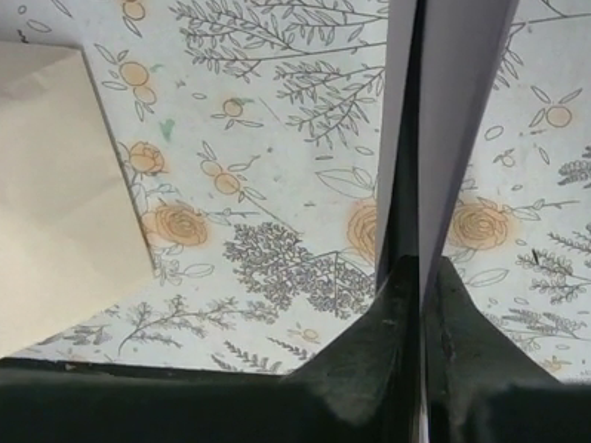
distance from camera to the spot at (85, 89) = 29 cm
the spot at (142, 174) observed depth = 32 cm
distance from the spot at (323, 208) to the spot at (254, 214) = 4 cm
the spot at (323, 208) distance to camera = 29 cm
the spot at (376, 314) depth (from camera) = 10 cm
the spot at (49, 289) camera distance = 32 cm
